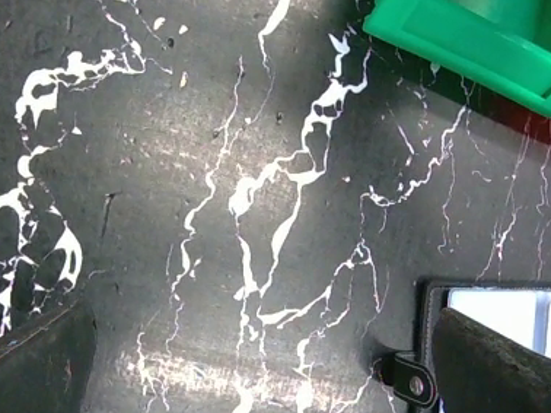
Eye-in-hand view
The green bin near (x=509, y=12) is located 27.1 centimetres from the end effector's fingertips.
